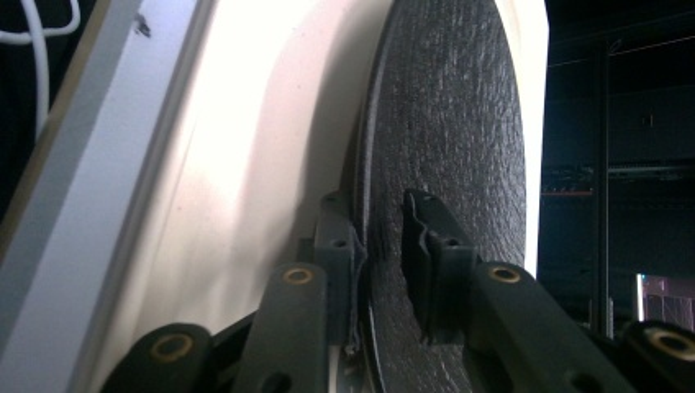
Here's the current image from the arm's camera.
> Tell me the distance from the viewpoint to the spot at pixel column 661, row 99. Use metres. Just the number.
1.2
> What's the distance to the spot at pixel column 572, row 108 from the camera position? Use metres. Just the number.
1.3
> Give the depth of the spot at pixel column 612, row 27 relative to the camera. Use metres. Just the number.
1.2
